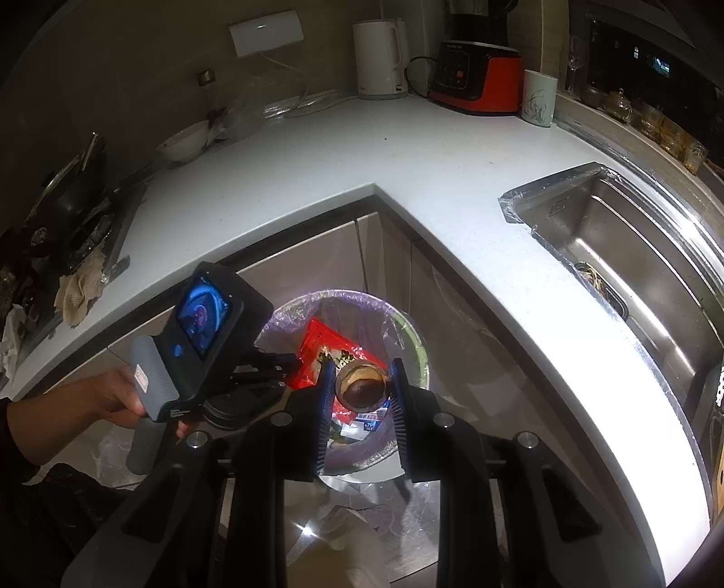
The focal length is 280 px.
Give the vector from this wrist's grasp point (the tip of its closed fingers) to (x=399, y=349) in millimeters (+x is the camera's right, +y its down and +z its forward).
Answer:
(52, 34, 246)

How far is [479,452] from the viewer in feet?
0.204

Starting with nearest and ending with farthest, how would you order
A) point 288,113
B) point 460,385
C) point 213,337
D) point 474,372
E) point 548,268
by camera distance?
point 213,337, point 548,268, point 474,372, point 460,385, point 288,113

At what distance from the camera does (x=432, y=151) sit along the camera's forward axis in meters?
0.385

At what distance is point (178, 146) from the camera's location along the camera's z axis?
495mm

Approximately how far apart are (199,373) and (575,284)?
0.326 meters

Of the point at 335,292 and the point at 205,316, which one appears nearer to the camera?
the point at 205,316

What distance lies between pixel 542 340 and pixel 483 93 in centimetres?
58.0

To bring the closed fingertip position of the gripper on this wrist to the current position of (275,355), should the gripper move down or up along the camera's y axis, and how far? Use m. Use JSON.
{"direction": "down", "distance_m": 0.026}

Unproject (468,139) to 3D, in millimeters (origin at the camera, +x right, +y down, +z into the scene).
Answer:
(193, -283, 415)

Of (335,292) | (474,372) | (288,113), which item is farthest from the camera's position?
(288,113)

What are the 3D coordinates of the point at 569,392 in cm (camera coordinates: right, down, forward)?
(15.8, 7.2, 15.9)

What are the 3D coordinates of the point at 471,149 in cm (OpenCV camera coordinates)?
(18.1, -24.4, 38.7)

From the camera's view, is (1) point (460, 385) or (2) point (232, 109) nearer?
(1) point (460, 385)

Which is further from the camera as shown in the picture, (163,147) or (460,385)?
(163,147)

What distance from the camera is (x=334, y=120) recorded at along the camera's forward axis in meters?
0.549

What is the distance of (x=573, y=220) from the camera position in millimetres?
438

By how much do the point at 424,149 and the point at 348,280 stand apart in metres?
0.252

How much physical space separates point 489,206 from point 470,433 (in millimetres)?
286

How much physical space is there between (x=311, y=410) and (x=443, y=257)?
0.221 meters

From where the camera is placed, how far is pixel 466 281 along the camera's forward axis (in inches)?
9.69

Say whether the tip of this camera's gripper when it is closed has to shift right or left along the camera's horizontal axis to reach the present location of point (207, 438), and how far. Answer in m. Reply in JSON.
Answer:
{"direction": "left", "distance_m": 0.046}

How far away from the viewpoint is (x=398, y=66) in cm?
55.4

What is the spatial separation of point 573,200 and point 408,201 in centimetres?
34.6

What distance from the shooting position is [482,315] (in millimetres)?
259

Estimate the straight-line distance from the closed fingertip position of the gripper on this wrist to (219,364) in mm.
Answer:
106

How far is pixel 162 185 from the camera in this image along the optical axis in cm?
50.4
